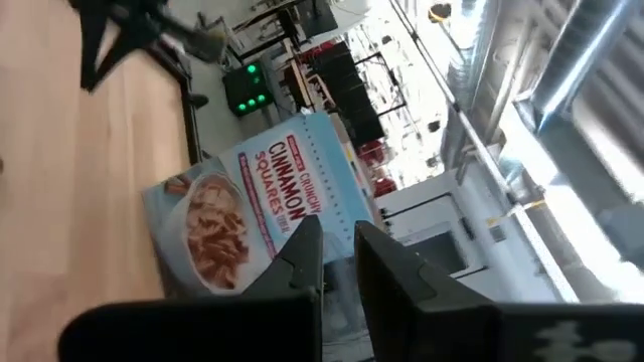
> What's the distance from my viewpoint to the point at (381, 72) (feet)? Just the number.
14.8
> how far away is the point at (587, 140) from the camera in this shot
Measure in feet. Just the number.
8.2
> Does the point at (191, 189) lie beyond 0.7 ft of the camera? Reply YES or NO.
YES
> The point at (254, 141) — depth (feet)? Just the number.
1.5
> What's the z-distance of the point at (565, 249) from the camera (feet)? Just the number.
11.2
